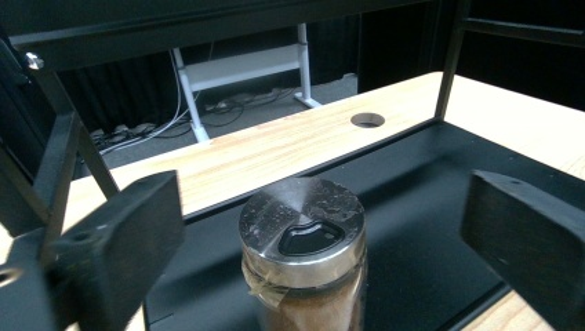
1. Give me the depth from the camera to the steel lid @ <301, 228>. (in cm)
roughly 11.8 centimetres
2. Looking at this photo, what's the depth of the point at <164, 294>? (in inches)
roughly 8.5 inches
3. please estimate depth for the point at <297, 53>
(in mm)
roughly 1979 millimetres
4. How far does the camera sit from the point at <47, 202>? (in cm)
roughly 9.7 centimetres
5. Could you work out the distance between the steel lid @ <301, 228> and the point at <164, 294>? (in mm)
roughly 153 millimetres
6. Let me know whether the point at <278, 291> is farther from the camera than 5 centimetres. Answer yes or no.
yes
